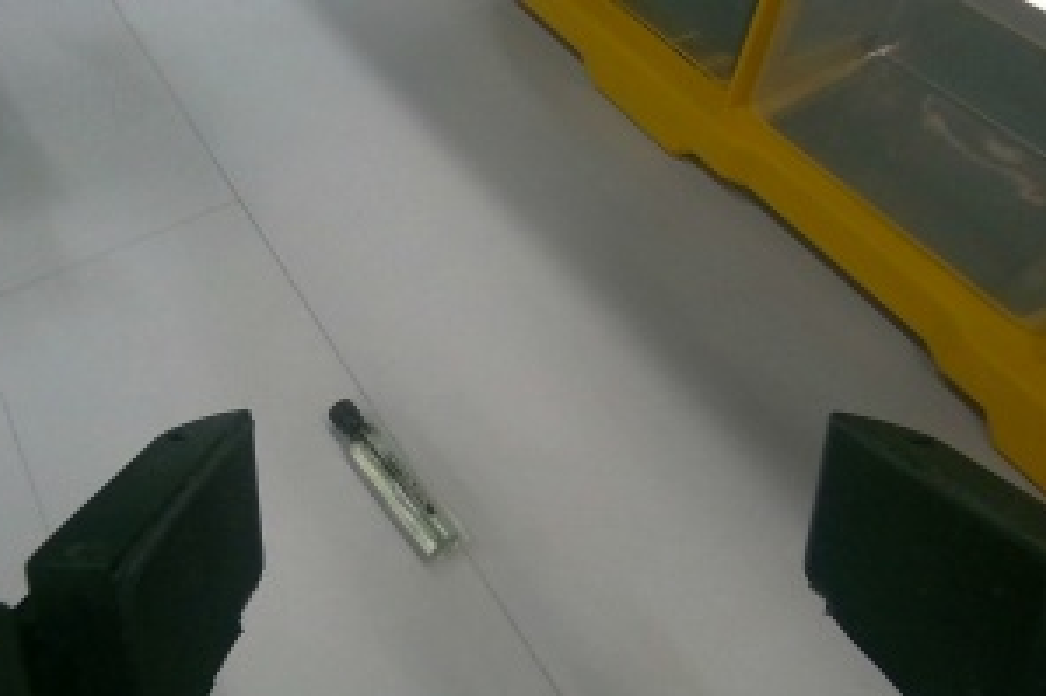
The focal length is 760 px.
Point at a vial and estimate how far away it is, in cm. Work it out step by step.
Location: (397, 480)
Edge pixels: (334, 403), (443, 549)
Span in pixels = sqrt((443 - 334)^2 + (549 - 403)^2) = 182 px
Physical span: about 5.1 cm
Depth = focal length * physical span / span in pixels = 760 * 5.1 / 182 = 21.3 cm
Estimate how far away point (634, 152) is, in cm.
28.0
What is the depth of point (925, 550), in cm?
8.0
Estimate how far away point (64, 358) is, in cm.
23.0
